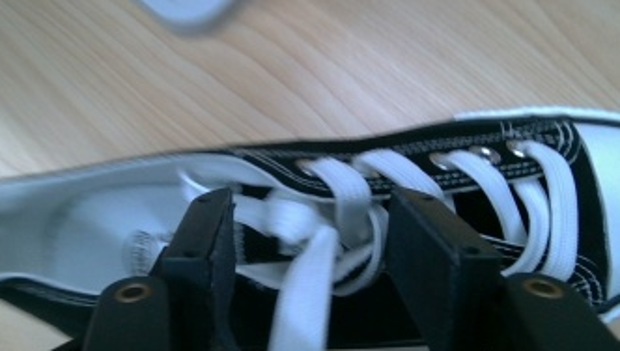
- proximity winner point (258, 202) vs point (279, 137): point (258, 202)
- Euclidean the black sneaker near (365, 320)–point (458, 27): 6.1 inches
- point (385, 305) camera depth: 5.6 inches
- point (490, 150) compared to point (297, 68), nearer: point (490, 150)
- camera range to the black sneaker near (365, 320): 5.7 inches
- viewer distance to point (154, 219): 6.4 inches
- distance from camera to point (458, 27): 8.4 inches
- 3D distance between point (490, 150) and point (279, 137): 3.6 inches
